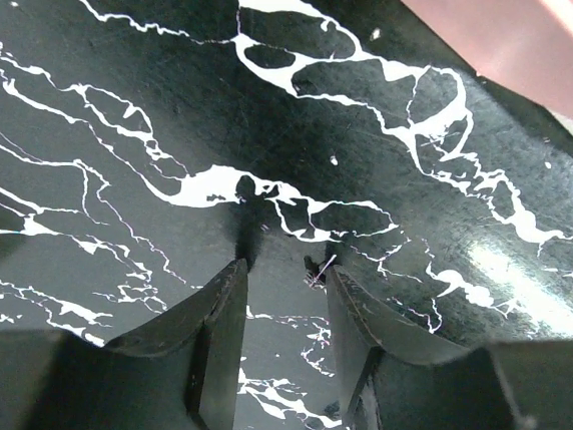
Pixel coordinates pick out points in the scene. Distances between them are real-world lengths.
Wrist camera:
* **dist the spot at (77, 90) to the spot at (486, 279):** 16 centimetres
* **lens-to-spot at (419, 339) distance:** 8 centimetres
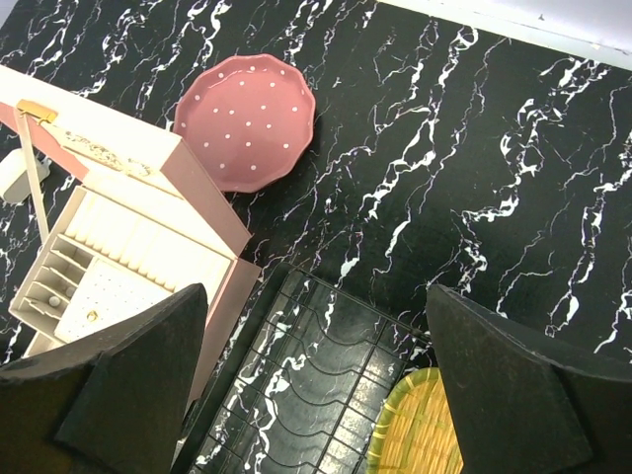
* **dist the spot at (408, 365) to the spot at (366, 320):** 7 centimetres
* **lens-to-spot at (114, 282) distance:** 43 centimetres
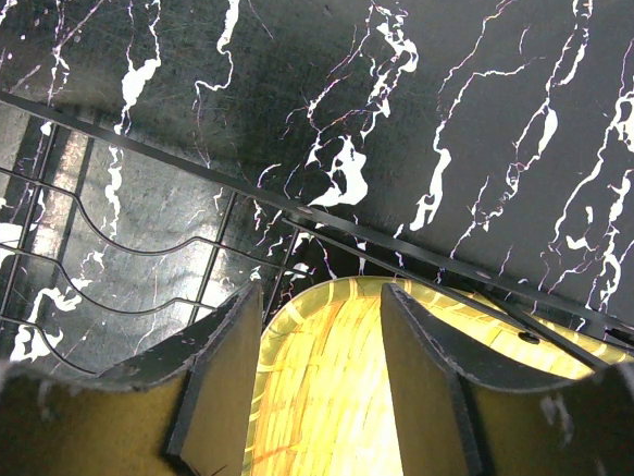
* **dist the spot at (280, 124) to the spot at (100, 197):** 11 centimetres
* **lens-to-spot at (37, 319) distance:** 24 centimetres
